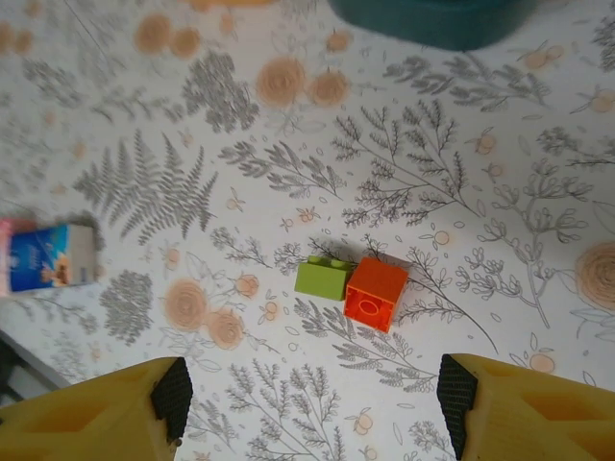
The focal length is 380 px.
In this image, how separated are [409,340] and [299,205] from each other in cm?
12.2

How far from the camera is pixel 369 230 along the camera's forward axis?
262 mm

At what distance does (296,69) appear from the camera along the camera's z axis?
0.29 meters

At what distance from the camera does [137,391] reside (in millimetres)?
71

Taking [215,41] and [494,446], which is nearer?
[494,446]

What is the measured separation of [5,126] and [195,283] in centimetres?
29.7

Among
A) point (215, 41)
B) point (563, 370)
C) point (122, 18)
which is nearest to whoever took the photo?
point (563, 370)

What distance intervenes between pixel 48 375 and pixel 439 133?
0.39m

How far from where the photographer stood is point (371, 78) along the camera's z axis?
0.898ft

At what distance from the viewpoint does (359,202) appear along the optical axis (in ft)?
0.87

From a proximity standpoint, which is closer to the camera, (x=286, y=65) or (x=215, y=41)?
(x=286, y=65)

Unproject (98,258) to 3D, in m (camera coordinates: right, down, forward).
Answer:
(-0.191, 0.026, 0.336)

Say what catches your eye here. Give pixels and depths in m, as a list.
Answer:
- green brick (322, 277): 0.236 m
- orange brick (377, 293): 0.225 m

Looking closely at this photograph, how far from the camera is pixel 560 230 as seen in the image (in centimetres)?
22.5

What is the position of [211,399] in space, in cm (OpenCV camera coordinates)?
(-7.5, 12.9, 28.6)

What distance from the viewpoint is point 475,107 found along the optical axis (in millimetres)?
249

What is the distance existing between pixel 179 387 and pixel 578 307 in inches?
9.04

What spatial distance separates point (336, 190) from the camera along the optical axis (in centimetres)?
27.3
